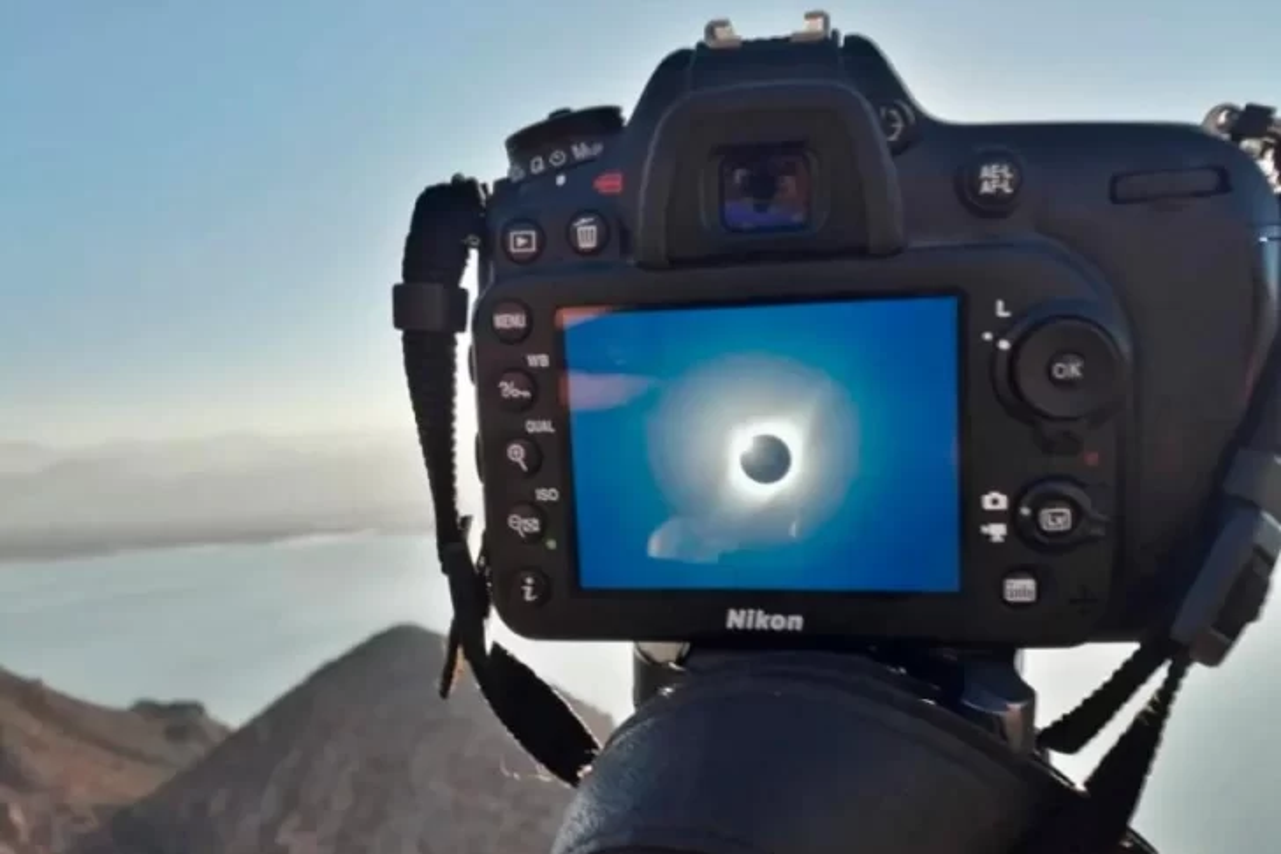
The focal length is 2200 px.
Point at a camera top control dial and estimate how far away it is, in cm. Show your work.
Location: (560, 141)
Opposite edges: (509, 164), (622, 115)
Size in the image = sqrt((622 - 509)^2 + (164 - 115)^2) = 123 px
Physical size: about 2.2 cm
Depth = focal length * physical size / size in the image = 2200 * 2.2 / 123 = 39.3 cm
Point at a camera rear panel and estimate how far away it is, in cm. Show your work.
Location: (929, 515)
Opposite edges: (481, 462), (1119, 446)
Size in the image = sqrt((1119 - 481)^2 + (462 - 446)^2) = 638 px
Physical size: about 10.7 cm
Depth = focal length * physical size / size in the image = 2200 * 10.7 / 638 = 36.9 cm
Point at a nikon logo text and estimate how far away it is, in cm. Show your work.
Location: (762, 620)
Opposite edges: (725, 618), (805, 624)
Size in the image = sqrt((805 - 725)^2 + (624 - 618)^2) = 80 px
Physical size: about 1.3 cm
Depth = focal length * physical size / size in the image = 2200 * 1.3 / 80 = 35.8 cm
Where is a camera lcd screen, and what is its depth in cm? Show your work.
Location: (766, 448)
Opposite edges: (572, 444), (956, 451)
Size in the image = sqrt((956 - 572)^2 + (451 - 444)^2) = 384 px
Physical size: about 6.4 cm
Depth = focal length * physical size / size in the image = 2200 * 6.4 / 384 = 36.7 cm
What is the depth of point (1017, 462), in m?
0.364
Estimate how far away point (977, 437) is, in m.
0.363
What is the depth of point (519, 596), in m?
0.394
